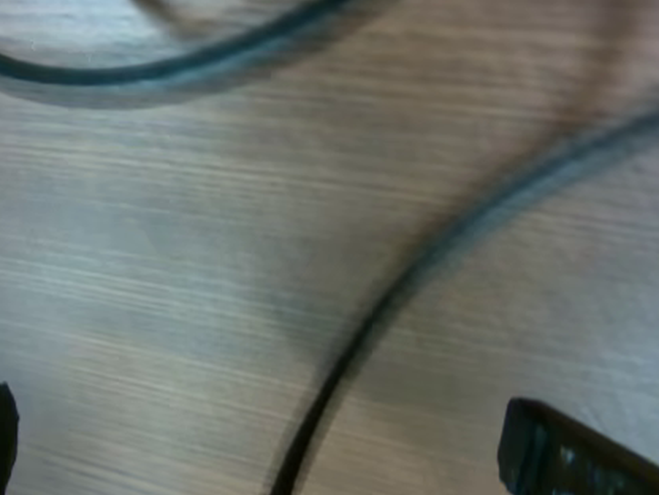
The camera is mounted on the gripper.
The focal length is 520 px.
Determine whether the spot at pixel column 238, row 283 or the spot at pixel column 572, row 222 is closer to the camera.
Answer: the spot at pixel column 572, row 222
Determine whether the spot at pixel column 317, row 345 or the spot at pixel column 346, row 111 is closer to the camera.
Answer: the spot at pixel column 346, row 111
Determine whether the spot at pixel column 504, row 405 or the spot at pixel column 325, row 7 is closer to the camera.
Answer: the spot at pixel column 325, row 7
Give me the depth of the spot at pixel column 184, row 180.
Answer: 12.6 centimetres
